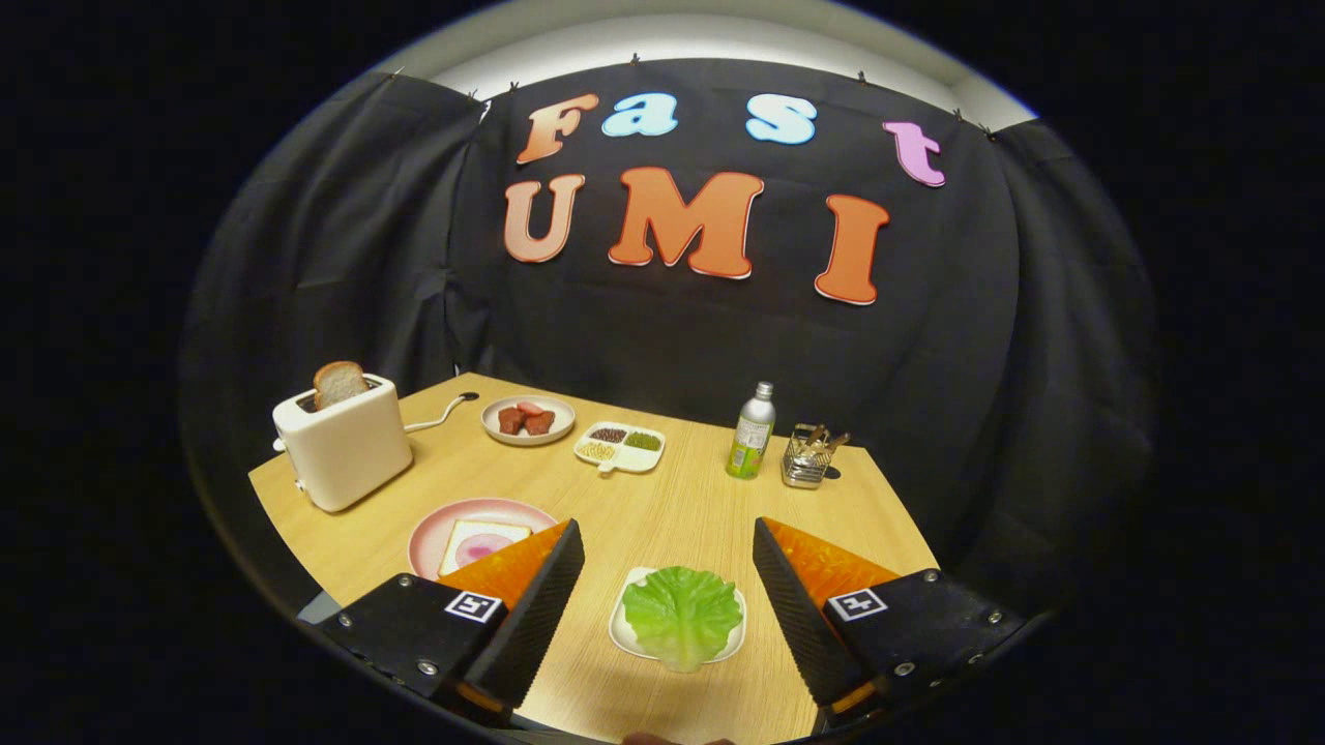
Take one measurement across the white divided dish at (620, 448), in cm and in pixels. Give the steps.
Physical size ≈ 16.6 cm
Edges: (577, 443), (661, 455)
Size in the image = sqrt((661 - 577)^2 + (455 - 443)^2) = 85 px
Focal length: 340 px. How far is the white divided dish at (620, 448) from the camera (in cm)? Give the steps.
Depth = focal length * physical size / size in the image = 340 * 16.6 / 85 = 66.4 cm
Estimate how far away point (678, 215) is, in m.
0.761
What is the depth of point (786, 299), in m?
0.759
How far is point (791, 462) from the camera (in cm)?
58.2
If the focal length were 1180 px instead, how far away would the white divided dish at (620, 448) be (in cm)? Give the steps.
Depth = focal length * physical size / size in the image = 1180 * 16.6 / 85 = 230.4 cm
